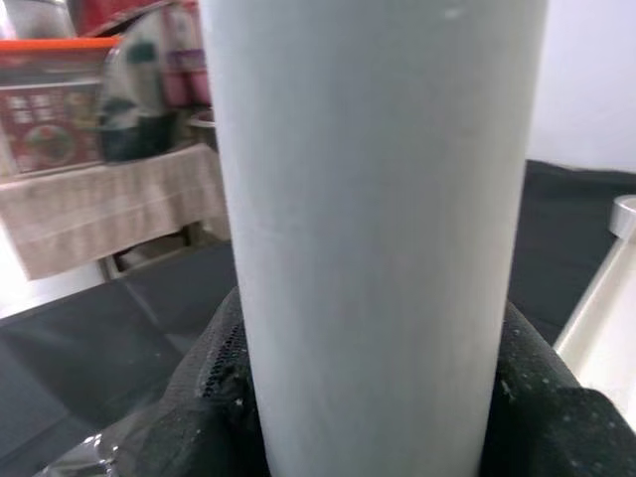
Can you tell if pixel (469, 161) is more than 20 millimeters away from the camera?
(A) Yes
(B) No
(A) Yes

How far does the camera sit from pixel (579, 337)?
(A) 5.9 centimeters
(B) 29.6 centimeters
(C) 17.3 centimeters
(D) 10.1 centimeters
(B) 29.6 centimeters

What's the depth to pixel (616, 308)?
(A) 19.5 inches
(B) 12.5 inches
(B) 12.5 inches

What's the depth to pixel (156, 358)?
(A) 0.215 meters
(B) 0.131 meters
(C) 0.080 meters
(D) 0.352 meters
(D) 0.352 meters

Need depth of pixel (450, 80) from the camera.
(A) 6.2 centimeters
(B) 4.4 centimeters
(B) 4.4 centimeters

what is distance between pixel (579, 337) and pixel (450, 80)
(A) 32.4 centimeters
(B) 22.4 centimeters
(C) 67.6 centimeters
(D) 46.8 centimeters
(A) 32.4 centimeters

